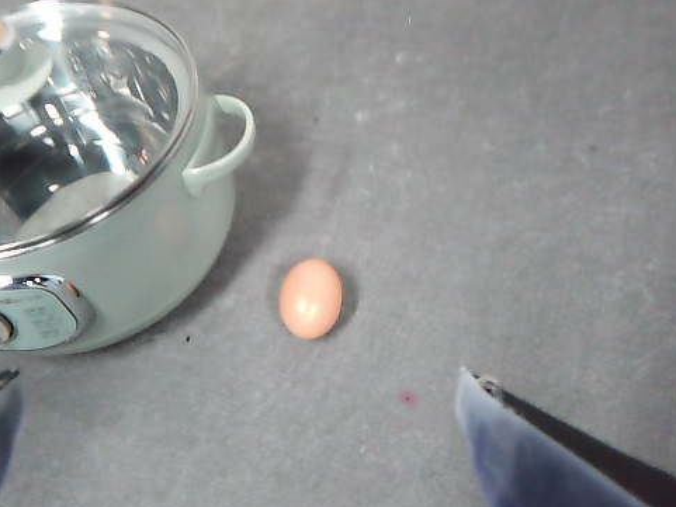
Side of the egg the gripper is on (as seen in the image): left
The pot located at (61,253), compared to the egg, appears on the left side in the image.
